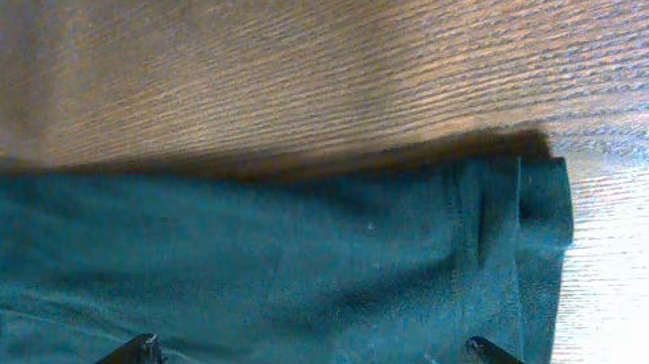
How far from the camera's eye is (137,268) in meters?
0.239

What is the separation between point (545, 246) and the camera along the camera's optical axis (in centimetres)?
15.3

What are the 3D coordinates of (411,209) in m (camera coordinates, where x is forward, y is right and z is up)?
(0.163, 0.033, -0.011)

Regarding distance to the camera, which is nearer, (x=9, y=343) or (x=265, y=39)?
(x=265, y=39)

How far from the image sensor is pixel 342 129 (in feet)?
0.572

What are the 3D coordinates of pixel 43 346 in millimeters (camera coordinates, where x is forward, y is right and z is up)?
(311, -213, -124)

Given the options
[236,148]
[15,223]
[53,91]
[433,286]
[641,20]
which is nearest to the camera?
[641,20]

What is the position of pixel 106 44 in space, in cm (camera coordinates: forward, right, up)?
(21.1, -10.8, 6.8)

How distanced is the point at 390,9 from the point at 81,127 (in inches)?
7.08

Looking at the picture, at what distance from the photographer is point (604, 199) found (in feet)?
0.474

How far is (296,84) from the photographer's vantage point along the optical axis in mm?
177

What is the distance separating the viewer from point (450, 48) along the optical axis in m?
0.150

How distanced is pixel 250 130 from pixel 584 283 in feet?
0.472

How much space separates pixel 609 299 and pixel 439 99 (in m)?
0.093

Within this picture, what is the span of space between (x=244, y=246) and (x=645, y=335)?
16.2 cm

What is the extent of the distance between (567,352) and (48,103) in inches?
11.18

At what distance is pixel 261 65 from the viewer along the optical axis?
0.181 metres

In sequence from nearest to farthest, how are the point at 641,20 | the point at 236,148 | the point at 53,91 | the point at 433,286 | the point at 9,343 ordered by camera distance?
the point at 641,20 < the point at 433,286 < the point at 236,148 < the point at 53,91 < the point at 9,343

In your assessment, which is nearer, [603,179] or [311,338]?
[603,179]

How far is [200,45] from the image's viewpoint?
19.0 centimetres

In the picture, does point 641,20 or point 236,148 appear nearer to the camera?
point 641,20

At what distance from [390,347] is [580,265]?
81 millimetres

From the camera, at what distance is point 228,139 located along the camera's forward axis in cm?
19.8
